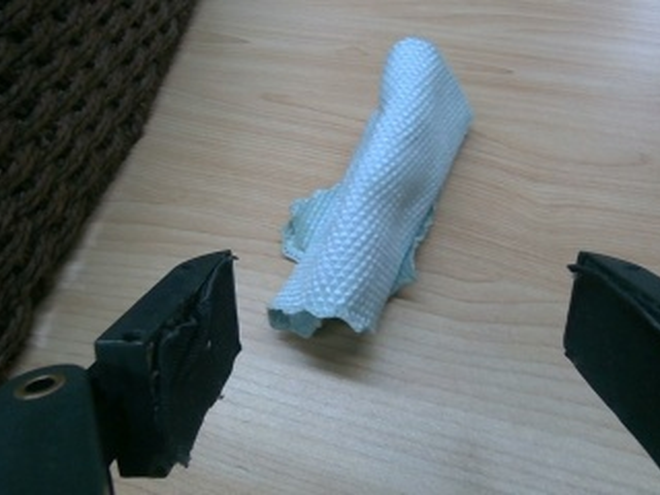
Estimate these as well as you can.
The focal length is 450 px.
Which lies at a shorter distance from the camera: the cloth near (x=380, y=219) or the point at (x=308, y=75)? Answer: The cloth near (x=380, y=219).
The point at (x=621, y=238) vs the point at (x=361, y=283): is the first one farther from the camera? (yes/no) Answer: Yes.
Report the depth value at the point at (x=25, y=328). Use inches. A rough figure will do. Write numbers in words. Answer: Seven inches.
